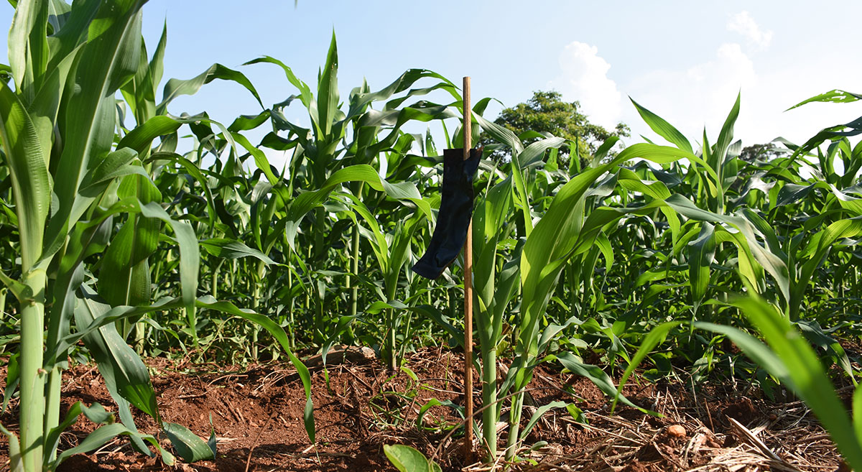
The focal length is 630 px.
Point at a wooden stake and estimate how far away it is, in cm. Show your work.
Position in the image: (469, 297)
Edges: (465, 77), (469, 463)
Span in the image = sqrt((469 - 465)^2 + (463 - 77)^2) = 386 px
True span ≈ 106.8 cm
Distance from the camera = focal length * true span / span in the image = 630 * 106.8 / 386 = 174.3 cm
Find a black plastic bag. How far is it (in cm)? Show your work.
Position in the image: (451, 213)
Edges: (434, 278), (471, 149)
Span in the image = sqrt((471 - 434)^2 + (278 - 149)^2) = 134 px
True span ≈ 37.0 cm
Distance from the camera = focal length * true span / span in the image = 630 * 37.0 / 134 = 174.0 cm
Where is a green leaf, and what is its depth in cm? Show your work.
Position in the image: (115, 358)
Edges: (82, 287), (156, 419)
Span in the image = sqrt((156 - 82)^2 + (419 - 287)^2) = 151 px
True span ≈ 37.6 cm
Distance from the camera = focal length * true span / span in the image = 630 * 37.6 / 151 = 156.9 cm
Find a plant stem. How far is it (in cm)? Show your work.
Position in the image: (490, 401)
Edges: (488, 349), (490, 462)
Span in the image = sqrt((490 - 488)^2 + (462 - 349)^2) = 113 px
True span ≈ 31.8 cm
Distance from the camera = focal length * true span / span in the image = 630 * 31.8 / 113 = 177.3 cm
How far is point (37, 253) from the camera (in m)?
1.386
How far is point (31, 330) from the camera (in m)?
1.357
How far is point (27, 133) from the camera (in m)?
1.319
